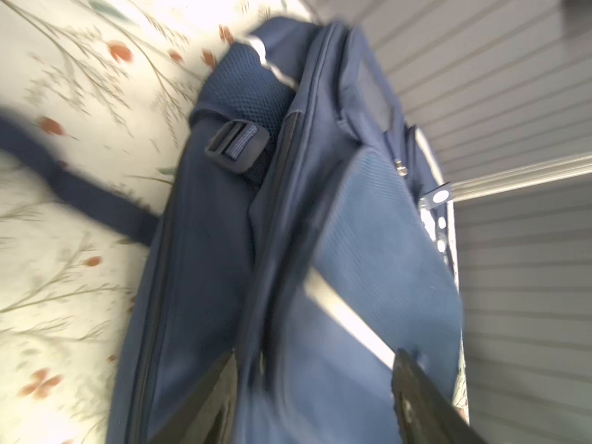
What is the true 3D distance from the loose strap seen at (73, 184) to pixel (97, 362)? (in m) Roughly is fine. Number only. 0.11
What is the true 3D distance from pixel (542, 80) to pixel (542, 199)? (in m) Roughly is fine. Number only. 0.33
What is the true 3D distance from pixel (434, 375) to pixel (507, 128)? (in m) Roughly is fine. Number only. 0.57
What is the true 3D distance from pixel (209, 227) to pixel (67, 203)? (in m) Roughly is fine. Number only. 0.09
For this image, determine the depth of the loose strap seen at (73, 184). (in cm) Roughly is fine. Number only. 17
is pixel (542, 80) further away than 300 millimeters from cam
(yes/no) yes
